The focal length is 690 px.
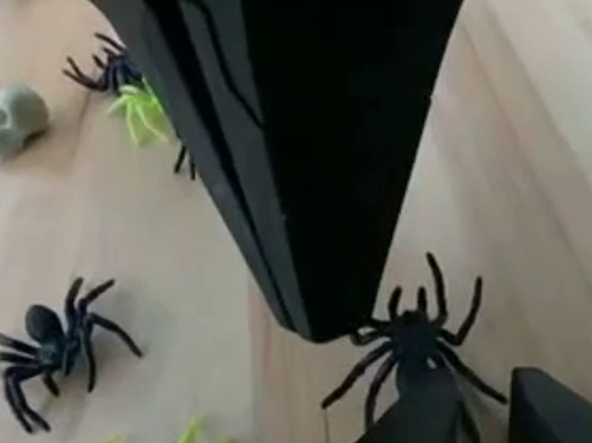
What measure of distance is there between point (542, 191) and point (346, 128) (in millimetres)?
60

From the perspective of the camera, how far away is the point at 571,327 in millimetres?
111

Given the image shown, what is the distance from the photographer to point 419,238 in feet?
0.443

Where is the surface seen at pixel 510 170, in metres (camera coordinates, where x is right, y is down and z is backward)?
(0.045, -0.011, -0.140)

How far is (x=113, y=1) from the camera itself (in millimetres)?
105

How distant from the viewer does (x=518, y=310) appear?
116 mm

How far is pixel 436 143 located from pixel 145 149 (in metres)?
0.073

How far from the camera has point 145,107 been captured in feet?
0.620

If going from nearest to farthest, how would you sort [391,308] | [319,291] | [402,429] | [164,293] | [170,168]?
[402,429], [319,291], [391,308], [164,293], [170,168]

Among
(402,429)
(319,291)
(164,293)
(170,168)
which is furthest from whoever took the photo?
(170,168)

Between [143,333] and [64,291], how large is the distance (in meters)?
0.025

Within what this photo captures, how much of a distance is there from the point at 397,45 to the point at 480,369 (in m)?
0.054

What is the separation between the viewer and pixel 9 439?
0.132 metres

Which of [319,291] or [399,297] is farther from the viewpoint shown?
[399,297]

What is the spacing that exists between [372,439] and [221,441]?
0.155 feet

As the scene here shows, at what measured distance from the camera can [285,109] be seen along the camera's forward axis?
8.6 cm

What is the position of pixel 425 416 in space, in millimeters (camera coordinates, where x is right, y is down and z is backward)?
(16, 24, -83)

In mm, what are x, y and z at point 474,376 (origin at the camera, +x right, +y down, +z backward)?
(29, 26, -109)

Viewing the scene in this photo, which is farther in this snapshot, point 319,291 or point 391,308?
point 391,308

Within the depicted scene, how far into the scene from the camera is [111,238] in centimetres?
16.2

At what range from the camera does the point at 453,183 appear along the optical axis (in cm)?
14.3

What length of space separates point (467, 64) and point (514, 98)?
1.9 cm

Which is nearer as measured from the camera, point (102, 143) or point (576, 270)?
point (576, 270)
